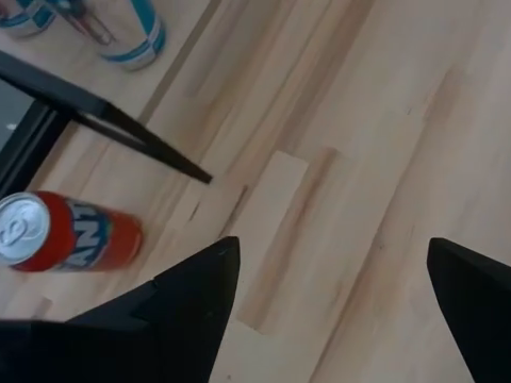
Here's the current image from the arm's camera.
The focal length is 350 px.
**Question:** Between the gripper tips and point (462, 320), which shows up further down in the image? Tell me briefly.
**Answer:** In the image, point (462, 320) appears further down.

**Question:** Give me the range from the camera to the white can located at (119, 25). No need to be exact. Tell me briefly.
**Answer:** Looks like 8 inches.

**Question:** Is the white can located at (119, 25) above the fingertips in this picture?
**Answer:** Yes.

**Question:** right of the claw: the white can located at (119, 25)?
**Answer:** No.

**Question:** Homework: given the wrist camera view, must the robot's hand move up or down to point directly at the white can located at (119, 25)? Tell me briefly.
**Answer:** Up, in the camera frame.

